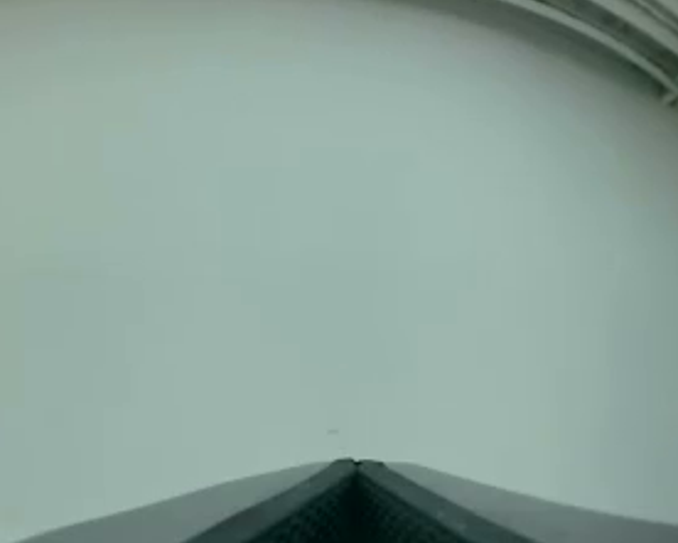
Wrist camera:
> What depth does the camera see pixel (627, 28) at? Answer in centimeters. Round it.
About 136 centimeters.
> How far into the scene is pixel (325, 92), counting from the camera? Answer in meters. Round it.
About 1.03 meters.
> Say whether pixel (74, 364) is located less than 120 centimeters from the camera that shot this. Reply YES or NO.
YES.
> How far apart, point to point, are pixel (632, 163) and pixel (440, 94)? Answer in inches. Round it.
About 36 inches.
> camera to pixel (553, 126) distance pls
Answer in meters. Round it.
About 1.22 meters.
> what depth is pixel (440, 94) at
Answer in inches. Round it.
About 44 inches.
